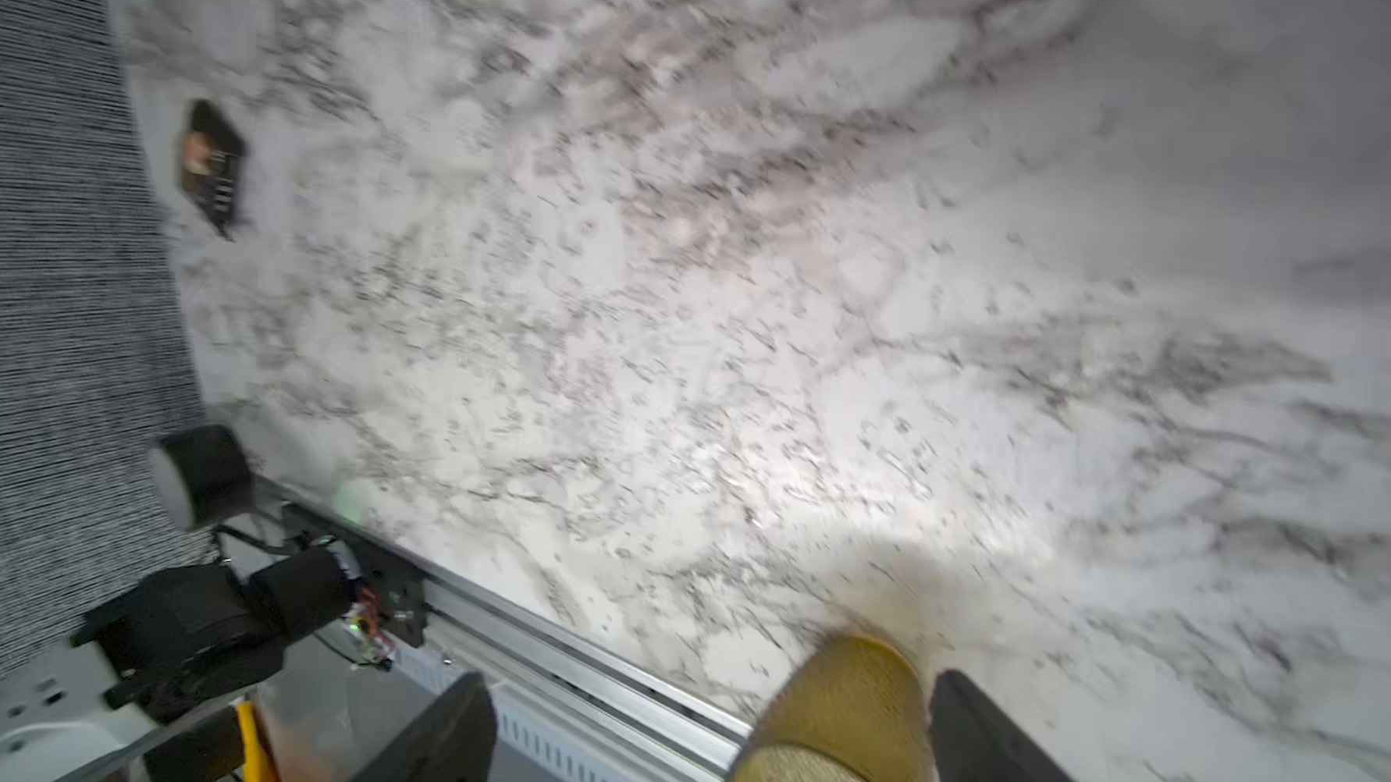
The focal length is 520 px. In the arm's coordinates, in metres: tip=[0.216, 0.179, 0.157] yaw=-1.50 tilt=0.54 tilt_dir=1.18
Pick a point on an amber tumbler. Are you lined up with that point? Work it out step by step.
Amber tumbler: pixel (840, 735)
Spot straight below the gripper: (880, 464)
Error right in the picture ≈ 0.006 m (measured in the arm's xy plane; from this camera angle, the point appears left of the landing spot)
Error up in the picture ≈ -0.072 m
Picture right, in the arm's axes = (cos(yaw), sin(yaw)) = (cos(-1.50), sin(-1.50)) = (0.071, -0.997)
Picture up, in the arm's axes = (-sin(yaw), cos(yaw)) = (0.997, 0.071)
Move = error right · picture right + error up · picture up = 0.006 · (0.071, -0.997) + (-0.072) · (0.997, 0.071) = (-0.071, -0.011) m
Target = tip + move = (0.216, 0.179) + (-0.071, -0.011) = (0.145, 0.168) m
Length of the move = √((-0.071)² + (-0.011)²) = 0.072 m
Lined up (within 0.02 m)? 0.072 ≥ 0.02, so no
